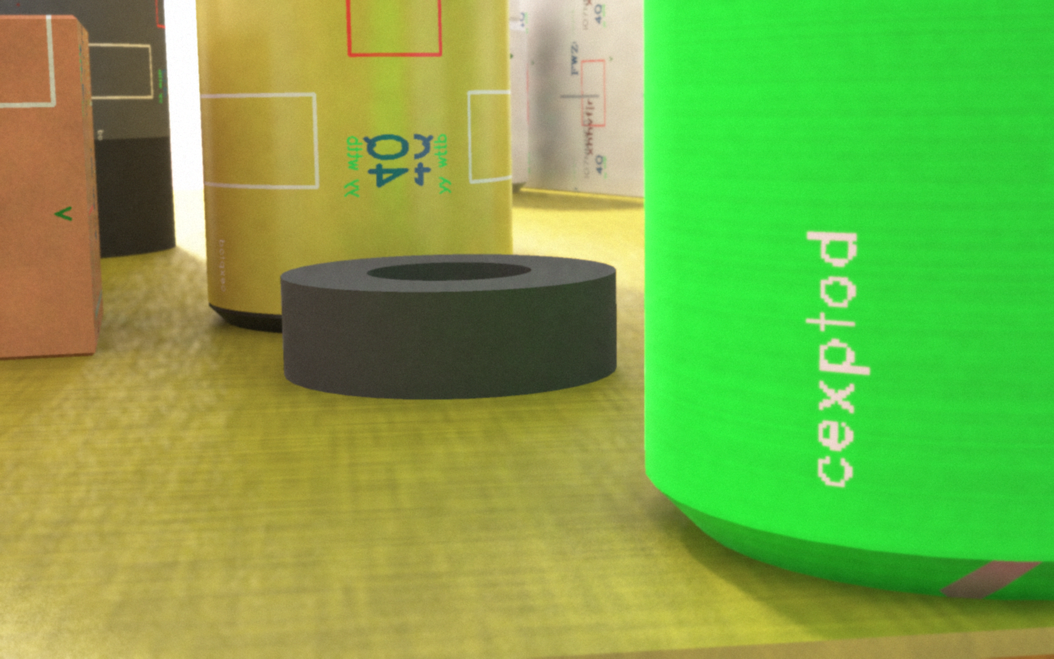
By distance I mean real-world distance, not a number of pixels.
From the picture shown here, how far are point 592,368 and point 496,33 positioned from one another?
4.13 inches

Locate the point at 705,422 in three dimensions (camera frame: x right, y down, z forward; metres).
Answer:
(0.020, 0.010, 0.171)

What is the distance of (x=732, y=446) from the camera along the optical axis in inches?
6.61

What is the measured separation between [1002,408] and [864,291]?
1.8 centimetres

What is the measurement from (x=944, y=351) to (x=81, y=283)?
21.4 centimetres

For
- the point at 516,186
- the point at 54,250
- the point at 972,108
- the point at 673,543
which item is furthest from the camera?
the point at 516,186

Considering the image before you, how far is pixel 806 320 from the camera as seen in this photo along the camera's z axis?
15.9 cm

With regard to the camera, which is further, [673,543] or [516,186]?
[516,186]

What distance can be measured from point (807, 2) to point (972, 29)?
16 millimetres

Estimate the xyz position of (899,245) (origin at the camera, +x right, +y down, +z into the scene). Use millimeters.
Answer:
(37, -8, 152)

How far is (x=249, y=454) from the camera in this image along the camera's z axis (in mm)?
231

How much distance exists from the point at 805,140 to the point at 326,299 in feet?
0.448

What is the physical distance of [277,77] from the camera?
33.7 cm

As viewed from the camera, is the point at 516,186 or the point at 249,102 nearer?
the point at 249,102

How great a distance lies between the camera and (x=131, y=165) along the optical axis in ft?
1.740

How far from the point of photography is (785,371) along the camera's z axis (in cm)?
16.1

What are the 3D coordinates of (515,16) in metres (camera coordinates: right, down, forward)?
(-0.006, -0.168, 0.830)

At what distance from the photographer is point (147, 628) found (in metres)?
0.156

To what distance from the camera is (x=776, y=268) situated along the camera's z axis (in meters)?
0.160

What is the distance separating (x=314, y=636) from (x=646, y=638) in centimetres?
3.3

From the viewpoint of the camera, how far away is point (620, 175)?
807 mm

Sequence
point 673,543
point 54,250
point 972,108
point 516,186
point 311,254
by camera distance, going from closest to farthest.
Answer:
point 972,108 → point 673,543 → point 54,250 → point 311,254 → point 516,186
